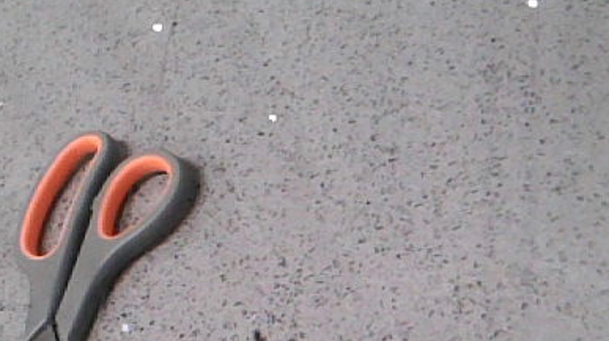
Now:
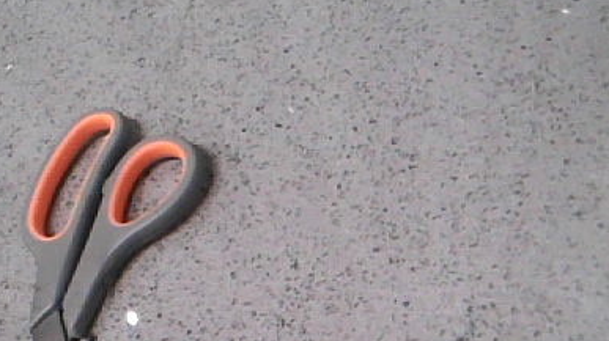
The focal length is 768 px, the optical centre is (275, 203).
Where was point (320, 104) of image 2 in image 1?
[300, 110]
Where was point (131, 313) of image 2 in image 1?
[124, 323]
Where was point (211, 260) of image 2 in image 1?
[201, 265]
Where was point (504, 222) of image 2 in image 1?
[485, 203]
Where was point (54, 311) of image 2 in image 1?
[48, 327]
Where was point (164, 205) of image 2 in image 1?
[152, 215]
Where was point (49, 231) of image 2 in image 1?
[41, 251]
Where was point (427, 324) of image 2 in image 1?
[415, 307]
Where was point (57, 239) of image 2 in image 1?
[49, 257]
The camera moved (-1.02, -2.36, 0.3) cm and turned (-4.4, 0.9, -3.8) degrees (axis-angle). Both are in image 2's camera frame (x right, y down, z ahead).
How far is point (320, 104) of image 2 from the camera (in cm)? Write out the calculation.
Same point in image 1: (300, 110)
Lens distortion: small
Without the rotation = (300, 110) rotated by (4.4, -0.9, 3.8) degrees = (296, 51)
Shift in y = 51 - 104 = -53 px
Pixels from centre = 51 - 203 = -152 px
Depth = (focal length * move down - pixels from centre * move ahead) / shift = (768 * (-2.36) - (-152) * 0.3) / (-53) = (-1812.48 - (-45.6)) / (-53) = -1766.88 / (-53) = 33.3 cm
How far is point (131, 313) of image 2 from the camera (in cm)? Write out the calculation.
Same point in image 1: (124, 323)
Lens distortion: small
Without the rotation = (124, 323) rotated by (4.4, -0.9, 3.8) degrees = (107, 253)
Shift in y = 253 - 313 = -60 px
Pixels from centre = 253 - 203 = 50 px
Depth = (focal length * move down - pixels from centre * move ahead) / shift = (768 * (-2.36) - 50 * 0.3) / (-60) = (-1812.48 - 15) / (-60) = -1827.48 / (-60) = 30.5 cm
